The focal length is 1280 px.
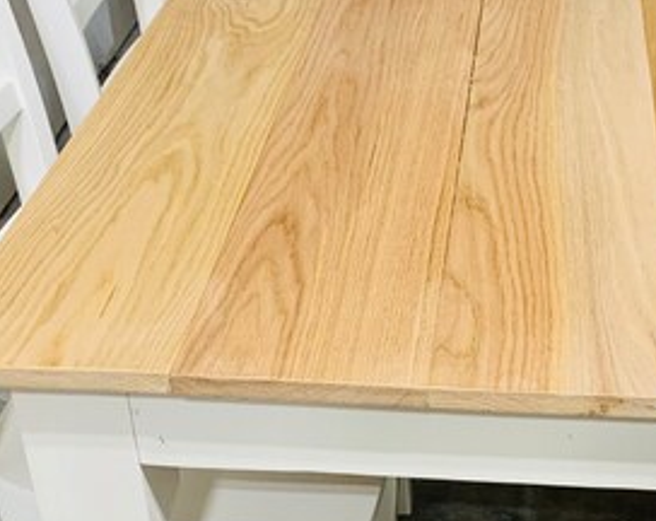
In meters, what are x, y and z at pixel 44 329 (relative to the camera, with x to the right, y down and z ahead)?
(-0.21, 0.05, 1.00)

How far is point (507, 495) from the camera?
1.95 m

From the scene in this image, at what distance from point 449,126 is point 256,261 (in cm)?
29

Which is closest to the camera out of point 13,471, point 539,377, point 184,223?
point 539,377

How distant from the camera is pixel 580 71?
4.38ft

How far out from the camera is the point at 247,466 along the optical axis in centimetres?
102

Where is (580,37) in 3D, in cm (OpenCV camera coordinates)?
(28, -24, 141)

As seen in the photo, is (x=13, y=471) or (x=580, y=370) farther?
(x=13, y=471)

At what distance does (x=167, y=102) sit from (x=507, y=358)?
1.75ft

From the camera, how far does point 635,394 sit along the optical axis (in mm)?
887

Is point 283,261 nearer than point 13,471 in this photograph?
Yes

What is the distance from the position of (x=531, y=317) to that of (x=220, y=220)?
0.30m

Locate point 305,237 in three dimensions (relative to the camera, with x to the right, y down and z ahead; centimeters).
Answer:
(-2, -2, 109)

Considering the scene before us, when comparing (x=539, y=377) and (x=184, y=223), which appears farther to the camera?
(x=184, y=223)

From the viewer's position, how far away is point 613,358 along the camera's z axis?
3.02 ft

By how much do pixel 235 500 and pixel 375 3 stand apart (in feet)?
1.97

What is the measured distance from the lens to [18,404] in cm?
100

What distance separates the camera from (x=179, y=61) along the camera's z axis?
4.57ft

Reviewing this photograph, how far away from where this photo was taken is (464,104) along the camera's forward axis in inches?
50.5

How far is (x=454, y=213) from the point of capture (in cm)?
111

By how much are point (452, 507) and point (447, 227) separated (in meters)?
0.94

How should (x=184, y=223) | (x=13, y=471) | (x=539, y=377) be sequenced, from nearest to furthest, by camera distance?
(x=539, y=377) → (x=184, y=223) → (x=13, y=471)

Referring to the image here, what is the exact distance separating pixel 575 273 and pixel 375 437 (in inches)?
8.2
